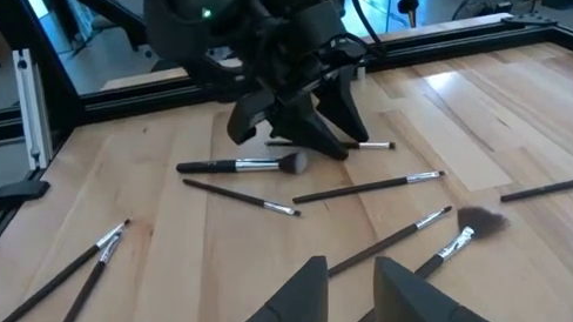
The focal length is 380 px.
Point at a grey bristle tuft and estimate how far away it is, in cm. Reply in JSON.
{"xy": [489, 222], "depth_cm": 29.7}
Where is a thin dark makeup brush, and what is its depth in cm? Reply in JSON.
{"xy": [83, 257], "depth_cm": 31.2}
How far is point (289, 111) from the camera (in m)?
0.363
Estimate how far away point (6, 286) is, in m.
0.302
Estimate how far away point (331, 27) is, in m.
0.331
